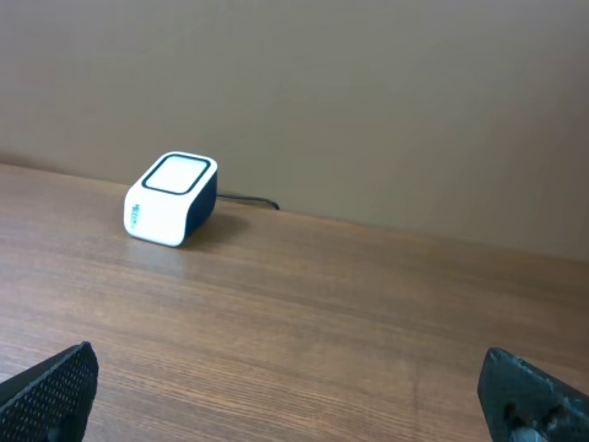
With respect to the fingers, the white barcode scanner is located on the left.
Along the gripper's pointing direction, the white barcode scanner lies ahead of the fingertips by 38.8 centimetres.
